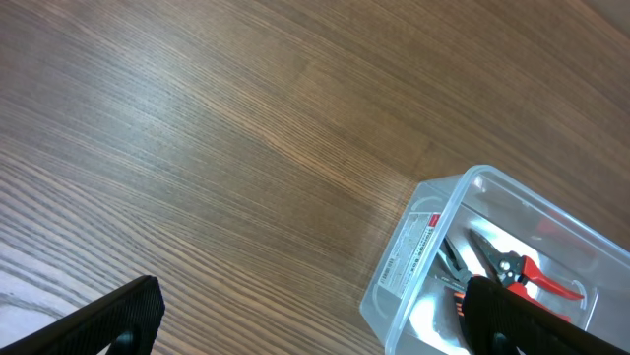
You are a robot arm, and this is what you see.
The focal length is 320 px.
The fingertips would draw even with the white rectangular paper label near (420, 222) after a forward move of 6.8 in.
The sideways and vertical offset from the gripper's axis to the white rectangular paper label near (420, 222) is 3.8 in to the right and 3.6 in down.
